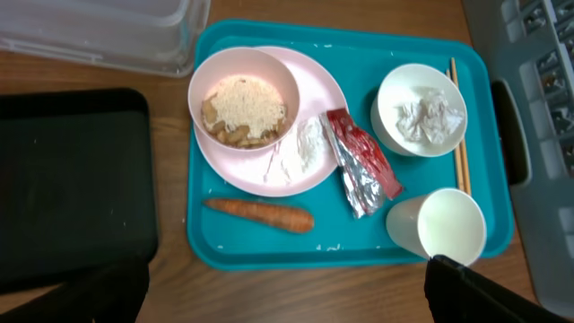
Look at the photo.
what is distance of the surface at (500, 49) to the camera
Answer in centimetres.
41.3
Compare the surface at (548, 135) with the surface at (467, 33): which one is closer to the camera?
surface at (548, 135)
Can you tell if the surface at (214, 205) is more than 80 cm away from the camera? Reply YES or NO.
NO
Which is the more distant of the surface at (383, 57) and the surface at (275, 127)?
surface at (383, 57)
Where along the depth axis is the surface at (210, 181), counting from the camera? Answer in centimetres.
33.8
